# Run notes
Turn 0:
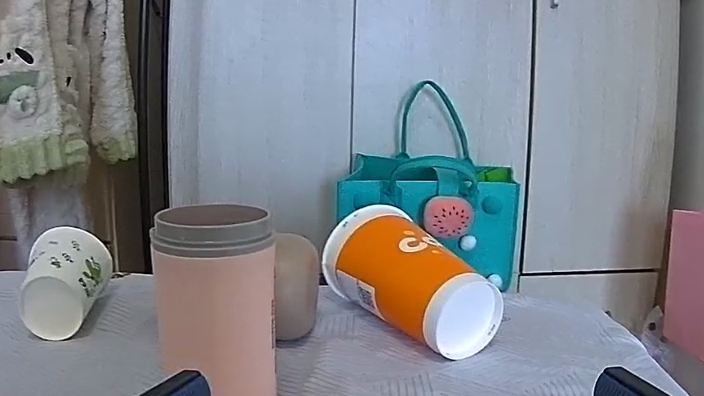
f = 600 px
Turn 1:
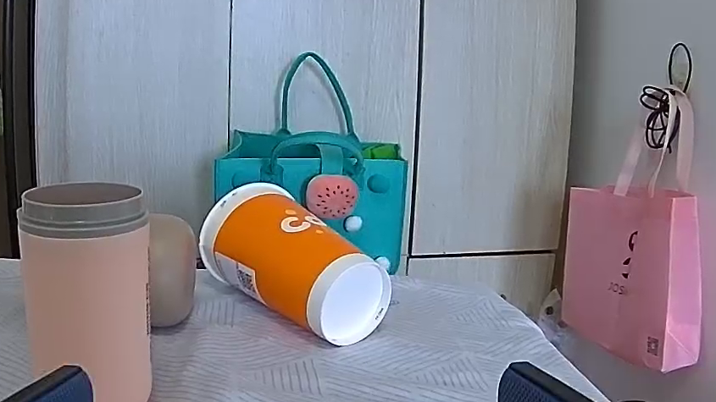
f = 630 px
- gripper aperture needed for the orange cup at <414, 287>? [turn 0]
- 7.0 cm
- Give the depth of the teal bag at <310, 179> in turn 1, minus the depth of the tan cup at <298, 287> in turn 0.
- 54.4 cm
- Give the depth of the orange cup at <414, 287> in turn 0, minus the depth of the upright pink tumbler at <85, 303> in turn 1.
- 14.0 cm
